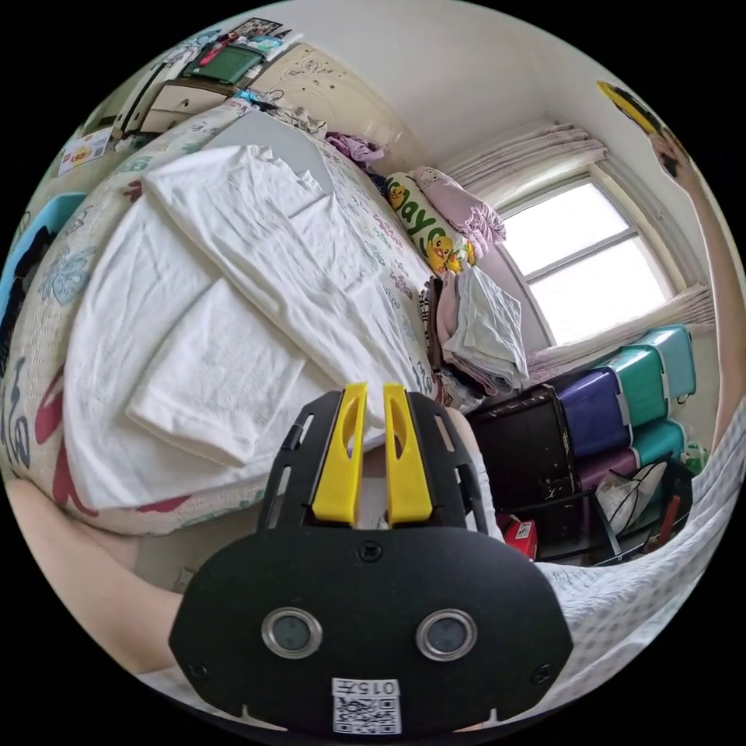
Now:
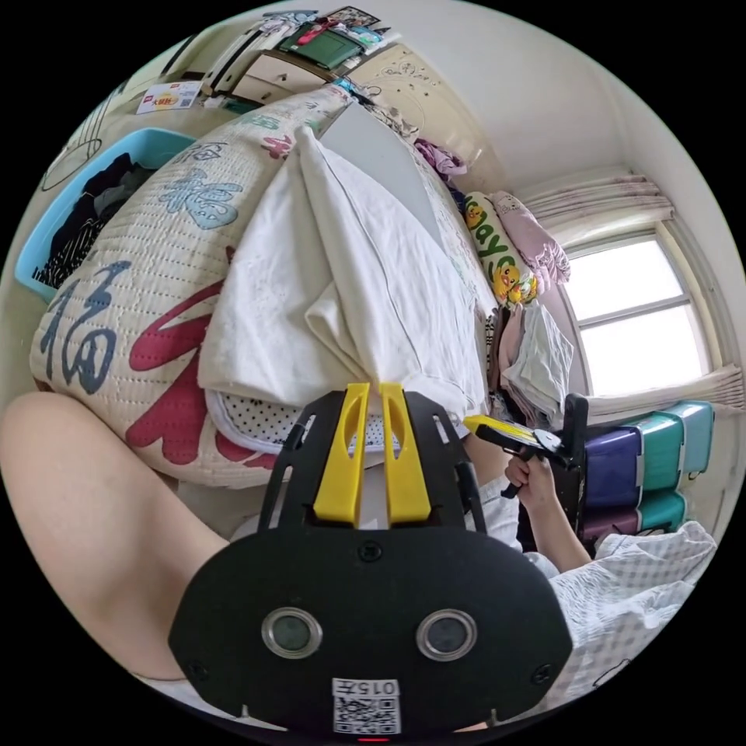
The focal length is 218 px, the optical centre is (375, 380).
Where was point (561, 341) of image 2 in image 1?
[504, 299]
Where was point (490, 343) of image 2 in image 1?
[427, 319]
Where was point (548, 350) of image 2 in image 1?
[489, 310]
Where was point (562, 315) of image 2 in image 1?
[507, 274]
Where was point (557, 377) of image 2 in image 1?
[506, 336]
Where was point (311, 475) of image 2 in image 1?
on the gripper
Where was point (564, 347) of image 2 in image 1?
[509, 304]
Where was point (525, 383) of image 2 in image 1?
[471, 351]
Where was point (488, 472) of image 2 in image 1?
hidden
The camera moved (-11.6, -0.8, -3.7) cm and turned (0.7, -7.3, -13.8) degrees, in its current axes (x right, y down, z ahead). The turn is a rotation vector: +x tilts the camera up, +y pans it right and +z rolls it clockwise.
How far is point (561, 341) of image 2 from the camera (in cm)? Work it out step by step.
In image 1: (504, 299)
Lens distortion: too large to triangulate
Depth ≈ 72.5 cm
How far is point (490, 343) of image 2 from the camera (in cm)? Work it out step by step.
In image 1: (427, 319)
Lens distortion: too large to triangulate
Depth ≈ 76.5 cm
